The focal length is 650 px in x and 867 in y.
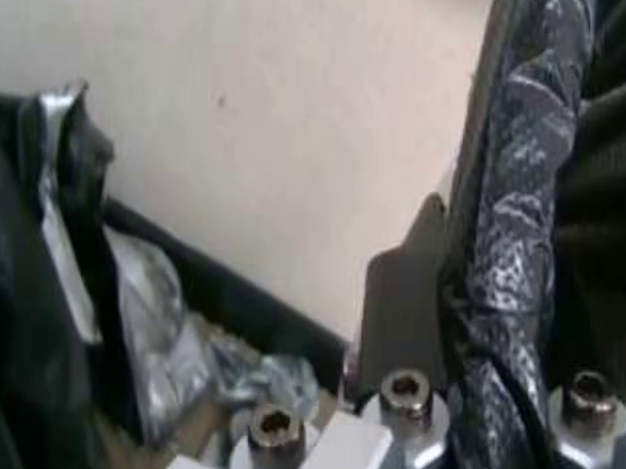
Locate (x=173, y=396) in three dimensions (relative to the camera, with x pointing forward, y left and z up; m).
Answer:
(0.487, 0.099, -0.088)

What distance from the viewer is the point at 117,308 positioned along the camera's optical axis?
439mm

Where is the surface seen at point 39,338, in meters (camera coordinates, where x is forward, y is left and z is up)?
(0.381, 0.149, -0.043)

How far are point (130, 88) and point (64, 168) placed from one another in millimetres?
100

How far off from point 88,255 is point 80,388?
0.209ft

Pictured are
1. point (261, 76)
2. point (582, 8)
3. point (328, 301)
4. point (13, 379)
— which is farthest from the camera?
point (328, 301)

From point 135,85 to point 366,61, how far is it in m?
0.171

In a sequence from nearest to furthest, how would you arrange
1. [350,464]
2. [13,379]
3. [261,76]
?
[350,464]
[13,379]
[261,76]

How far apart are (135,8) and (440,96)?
8.37 inches

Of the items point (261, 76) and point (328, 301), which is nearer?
point (261, 76)

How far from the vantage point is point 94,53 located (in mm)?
484

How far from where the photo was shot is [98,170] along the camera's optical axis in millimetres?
428

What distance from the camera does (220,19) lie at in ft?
1.478

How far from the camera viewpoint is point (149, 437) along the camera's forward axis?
0.476 m

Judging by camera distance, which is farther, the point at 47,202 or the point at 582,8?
the point at 47,202

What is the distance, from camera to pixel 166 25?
0.461 m

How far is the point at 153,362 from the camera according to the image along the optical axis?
0.469 metres

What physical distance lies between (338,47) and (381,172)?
0.273 ft

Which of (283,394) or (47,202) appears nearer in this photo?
(47,202)

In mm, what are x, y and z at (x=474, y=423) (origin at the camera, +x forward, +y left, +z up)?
(96, -24, -21)

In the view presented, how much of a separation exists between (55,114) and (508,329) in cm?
35.4

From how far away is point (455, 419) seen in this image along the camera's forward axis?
0.324 feet

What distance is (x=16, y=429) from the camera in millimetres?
374
